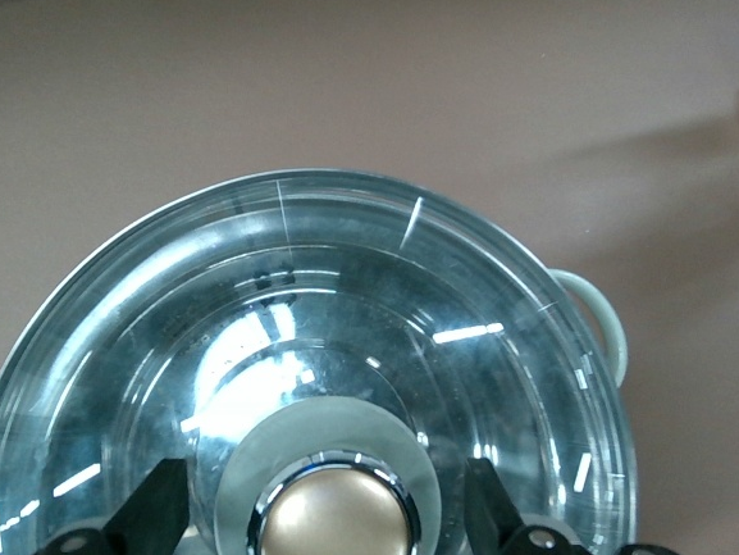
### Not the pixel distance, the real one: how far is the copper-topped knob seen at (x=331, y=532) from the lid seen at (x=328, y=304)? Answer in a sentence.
They're about 0.089m apart.

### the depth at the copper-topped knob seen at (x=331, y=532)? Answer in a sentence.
The depth is 0.137m.

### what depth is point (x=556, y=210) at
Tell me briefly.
Close to 0.372m.

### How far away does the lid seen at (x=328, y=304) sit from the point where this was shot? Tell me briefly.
0.203m, roughly.

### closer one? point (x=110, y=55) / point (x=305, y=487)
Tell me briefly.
point (x=305, y=487)

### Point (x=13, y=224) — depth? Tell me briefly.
0.311m.

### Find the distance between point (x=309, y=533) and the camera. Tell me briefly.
0.136m, roughly.

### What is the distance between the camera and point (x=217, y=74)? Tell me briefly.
Looks like 0.353m.

